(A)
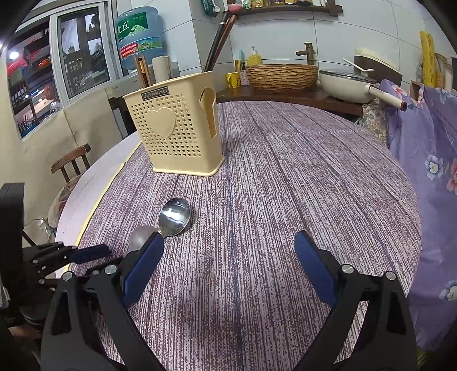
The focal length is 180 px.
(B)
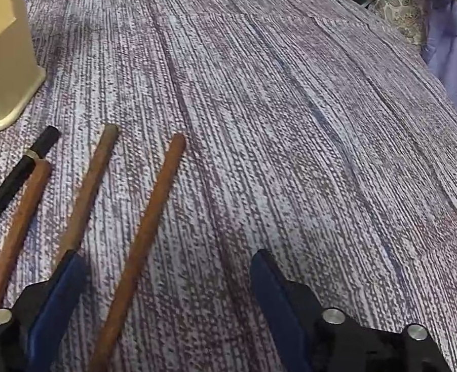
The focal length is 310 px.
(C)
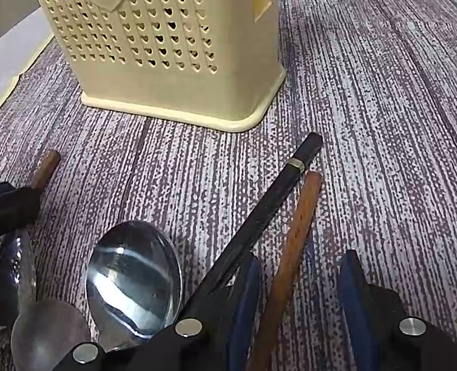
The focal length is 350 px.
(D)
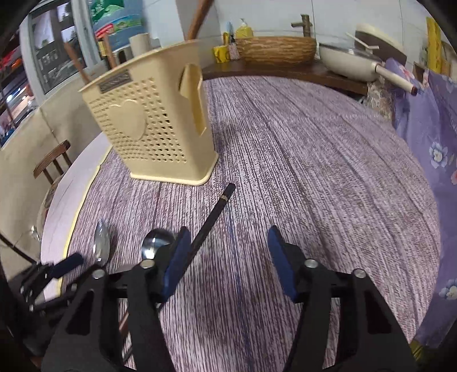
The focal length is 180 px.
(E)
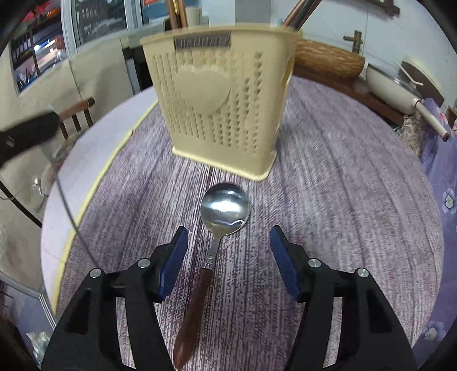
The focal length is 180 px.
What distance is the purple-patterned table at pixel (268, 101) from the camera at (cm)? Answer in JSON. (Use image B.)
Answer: {"estimate_cm": 19.4}
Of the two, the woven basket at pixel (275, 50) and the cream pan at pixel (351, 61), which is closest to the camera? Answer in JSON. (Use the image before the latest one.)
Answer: {"estimate": "cream pan"}
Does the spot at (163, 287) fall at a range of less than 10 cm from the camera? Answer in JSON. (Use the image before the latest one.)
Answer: {"estimate": true}
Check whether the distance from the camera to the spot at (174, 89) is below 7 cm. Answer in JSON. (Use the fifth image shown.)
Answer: {"estimate": false}
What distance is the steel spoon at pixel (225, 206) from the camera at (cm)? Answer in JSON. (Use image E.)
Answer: {"estimate_cm": 16.2}
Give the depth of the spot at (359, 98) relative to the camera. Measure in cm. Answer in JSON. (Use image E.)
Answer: {"estimate_cm": 46.0}
